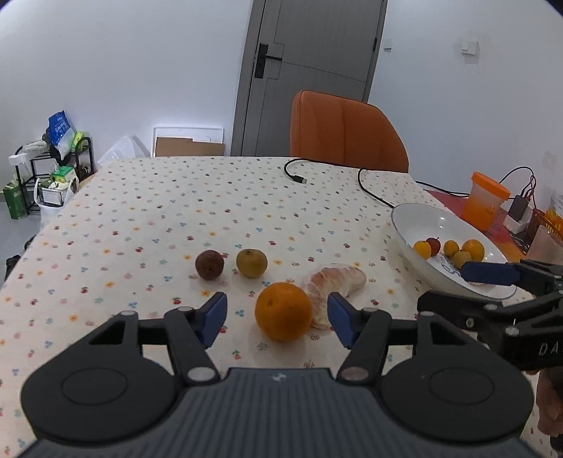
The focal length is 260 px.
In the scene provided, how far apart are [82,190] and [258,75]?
4.738 feet

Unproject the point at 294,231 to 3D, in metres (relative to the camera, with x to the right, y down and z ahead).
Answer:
(0.018, -0.004, 0.313)

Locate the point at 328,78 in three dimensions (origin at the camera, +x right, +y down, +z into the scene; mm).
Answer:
(326, -1039, 1497)

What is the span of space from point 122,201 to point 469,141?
4.059 ft

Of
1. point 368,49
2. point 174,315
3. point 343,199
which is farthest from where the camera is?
point 368,49

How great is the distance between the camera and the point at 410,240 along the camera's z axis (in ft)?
1.059

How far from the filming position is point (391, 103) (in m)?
1.384

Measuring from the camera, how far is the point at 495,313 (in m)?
0.091

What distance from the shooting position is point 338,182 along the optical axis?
18.85 inches

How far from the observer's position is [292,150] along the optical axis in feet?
1.873

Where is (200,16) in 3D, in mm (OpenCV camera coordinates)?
(-475, -1316, 1111)

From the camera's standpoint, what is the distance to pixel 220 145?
5.153ft

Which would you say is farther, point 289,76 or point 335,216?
point 289,76

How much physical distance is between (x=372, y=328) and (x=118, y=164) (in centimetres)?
49.5

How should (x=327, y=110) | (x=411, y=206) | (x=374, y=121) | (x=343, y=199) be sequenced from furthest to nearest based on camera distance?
(x=374, y=121), (x=327, y=110), (x=343, y=199), (x=411, y=206)

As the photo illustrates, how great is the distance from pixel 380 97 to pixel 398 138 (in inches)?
37.96

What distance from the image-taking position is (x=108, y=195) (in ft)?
1.030

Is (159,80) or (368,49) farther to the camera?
(368,49)

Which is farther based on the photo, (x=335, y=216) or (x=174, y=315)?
(x=335, y=216)

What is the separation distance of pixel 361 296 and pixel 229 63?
63.60 inches

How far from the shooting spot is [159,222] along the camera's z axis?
28.3cm

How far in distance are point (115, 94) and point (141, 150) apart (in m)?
0.437

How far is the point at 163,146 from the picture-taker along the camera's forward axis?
1.475 meters
